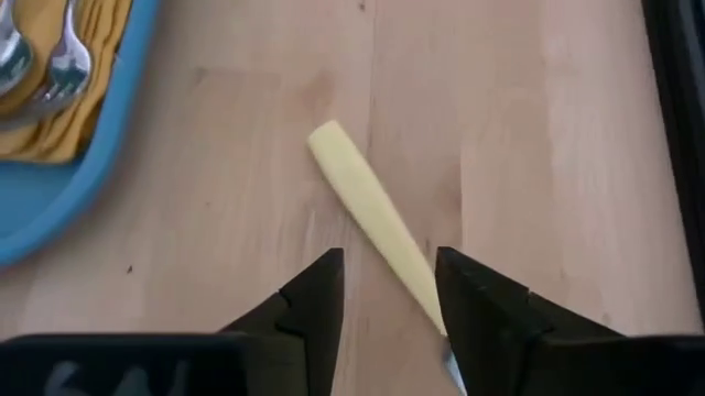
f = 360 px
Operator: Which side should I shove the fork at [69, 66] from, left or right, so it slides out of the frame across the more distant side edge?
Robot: Left.
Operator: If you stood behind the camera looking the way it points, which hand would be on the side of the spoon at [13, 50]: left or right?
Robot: Left.
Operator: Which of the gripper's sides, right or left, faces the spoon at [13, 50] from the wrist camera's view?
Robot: Left.
